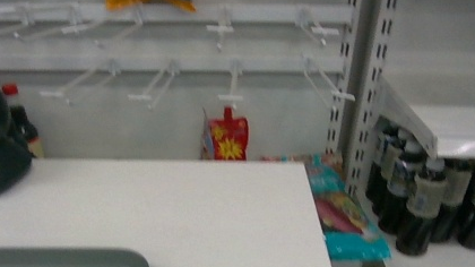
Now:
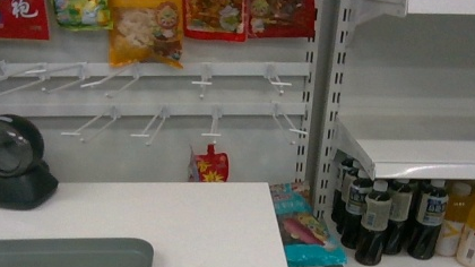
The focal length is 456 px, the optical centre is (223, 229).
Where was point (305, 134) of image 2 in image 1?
[341, 95]
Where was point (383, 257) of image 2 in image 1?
[430, 246]
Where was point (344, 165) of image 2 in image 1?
[386, 134]
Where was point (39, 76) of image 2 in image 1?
[21, 20]
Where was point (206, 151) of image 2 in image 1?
[222, 115]
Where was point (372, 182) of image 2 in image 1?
[426, 158]
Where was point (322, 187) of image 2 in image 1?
[357, 159]
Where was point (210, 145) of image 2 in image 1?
[228, 108]
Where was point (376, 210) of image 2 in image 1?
[427, 193]
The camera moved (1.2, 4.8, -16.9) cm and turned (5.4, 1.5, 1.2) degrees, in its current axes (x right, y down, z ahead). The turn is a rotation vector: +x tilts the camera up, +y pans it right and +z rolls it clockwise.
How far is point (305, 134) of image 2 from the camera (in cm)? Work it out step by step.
Match in image 1: (341, 95)
Lens distortion: small
Corrected for the turn = (341, 95) rotated by (-5.4, -1.5, -1.2) degrees = (324, 139)
Shift in x = 324 - 305 = 19 px
Pixels from centre = 324 - 223 = 101 px
Depth = (focal length * move right - pixels from centre * move ahead) / shift = (456 * 1.2 - 101 * (-16.9)) / 19 = (547.2 - (-1706.9)) / 19 = 2254.1 / 19 = 118.6 cm
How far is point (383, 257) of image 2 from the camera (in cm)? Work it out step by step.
Match in image 1: (430, 246)
Lens distortion: small
Corrected for the turn = (430, 246) rotated by (-5.4, -1.5, -1.2) degrees = (418, 285)
Shift in x = 418 - 383 = 35 px
Pixels from centre = 418 - 223 = 195 px
Depth = (focal length * move right - pixels from centre * move ahead) / shift = (456 * 1.2 - 195 * (-16.9)) / 35 = (547.2 - (-3295.5)) / 35 = 3842.7 / 35 = 109.8 cm
